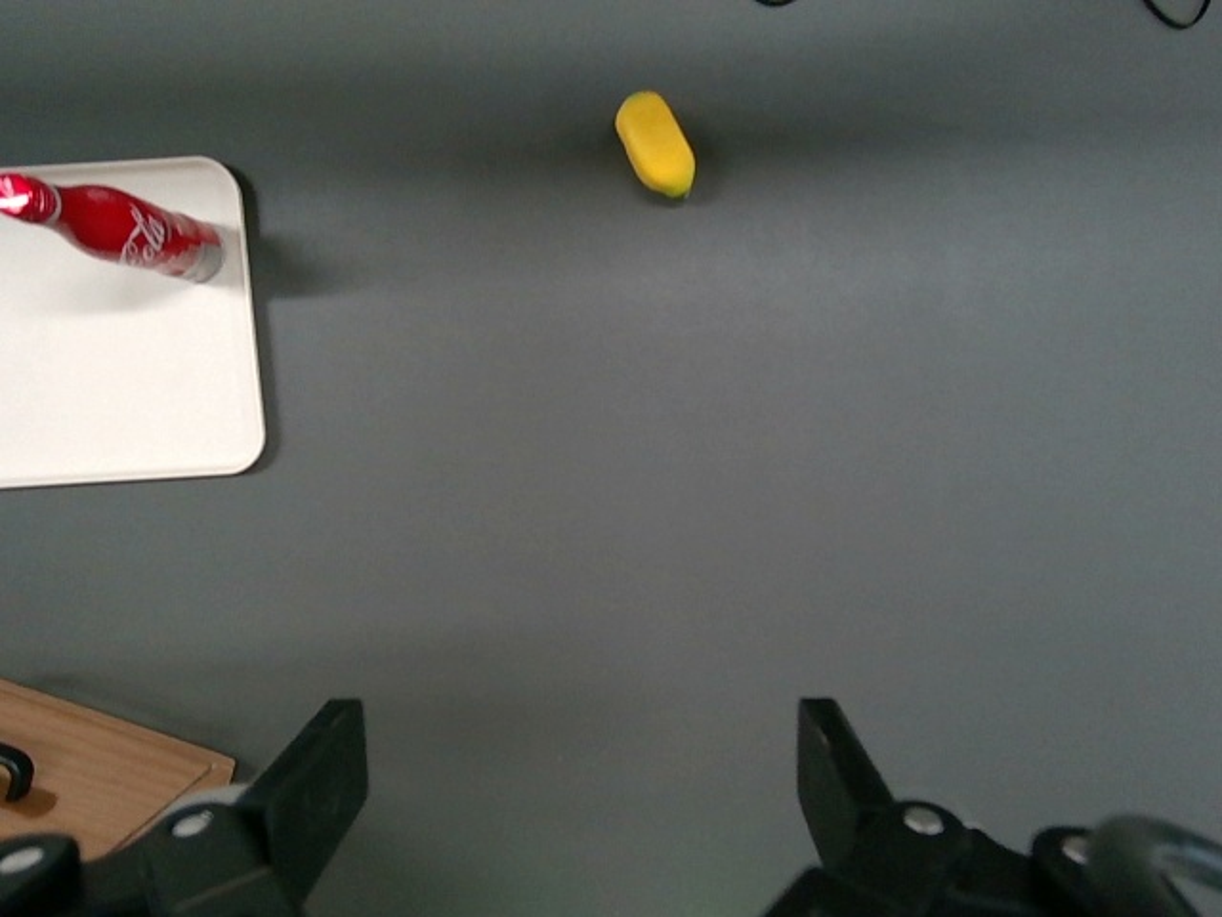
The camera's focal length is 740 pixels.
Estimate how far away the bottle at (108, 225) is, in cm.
51.7
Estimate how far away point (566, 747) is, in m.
0.660
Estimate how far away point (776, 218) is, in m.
0.624
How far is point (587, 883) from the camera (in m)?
0.671
